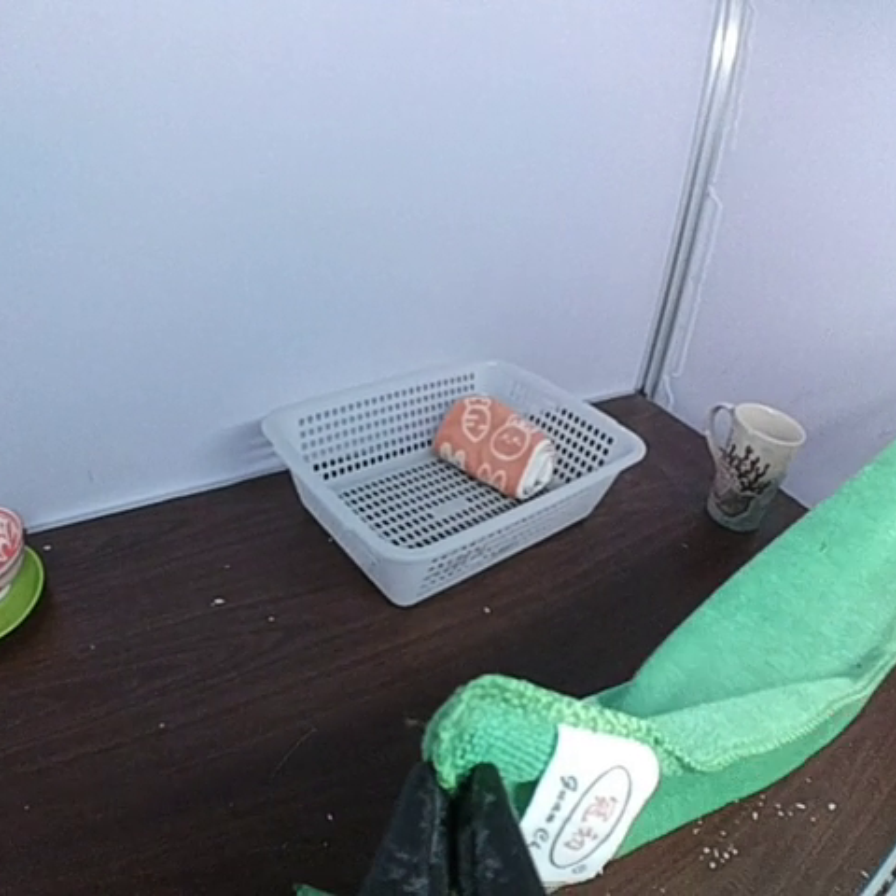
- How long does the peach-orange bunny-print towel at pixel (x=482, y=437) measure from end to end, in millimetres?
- 143 mm
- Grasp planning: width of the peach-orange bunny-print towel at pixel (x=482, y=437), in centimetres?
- 8.9 cm
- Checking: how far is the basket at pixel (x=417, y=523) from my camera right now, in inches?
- 26.3 in
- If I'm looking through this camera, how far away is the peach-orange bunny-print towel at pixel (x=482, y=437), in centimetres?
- 73.2 cm
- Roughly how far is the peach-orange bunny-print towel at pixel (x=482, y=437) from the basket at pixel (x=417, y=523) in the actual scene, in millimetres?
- 135 mm
